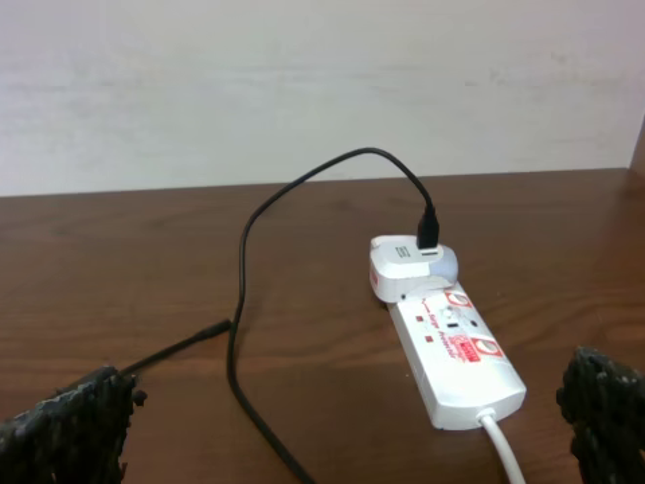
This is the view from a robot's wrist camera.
Could you estimate how far the spot at pixel (406, 288) is from the camera?
A) 0.34 m
B) 0.20 m
A
What's the camera-distance offset of the spot at pixel (43, 222) beyond the spot at pixel (599, 421)?
A) 0.70 m
B) 0.44 m
B
Estimate the real-world distance between the spot at pixel (599, 421) and the spot at pixel (536, 272).
A) 0.37 m
B) 0.21 m
A
Need the closer of the spot at pixel (106, 297) and the spot at pixel (300, 171) to the camera.
A) the spot at pixel (106, 297)
B) the spot at pixel (300, 171)
A
I need to know: is the spot at pixel (126, 270) over 0.7 m from the camera?
A) No
B) Yes
A
